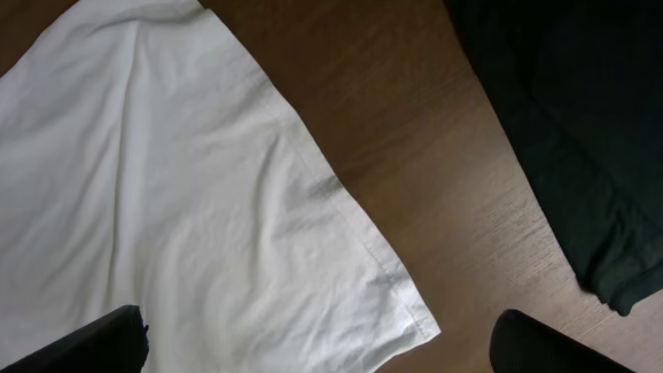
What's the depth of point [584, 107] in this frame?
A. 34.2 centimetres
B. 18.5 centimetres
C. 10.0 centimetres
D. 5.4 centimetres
A
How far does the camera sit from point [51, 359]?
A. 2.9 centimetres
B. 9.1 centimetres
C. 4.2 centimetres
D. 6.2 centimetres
D
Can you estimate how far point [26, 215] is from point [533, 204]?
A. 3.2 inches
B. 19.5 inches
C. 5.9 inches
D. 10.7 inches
B
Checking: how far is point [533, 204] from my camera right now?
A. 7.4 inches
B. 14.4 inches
B
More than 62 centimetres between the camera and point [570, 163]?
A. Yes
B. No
B
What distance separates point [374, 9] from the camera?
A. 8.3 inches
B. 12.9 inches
B
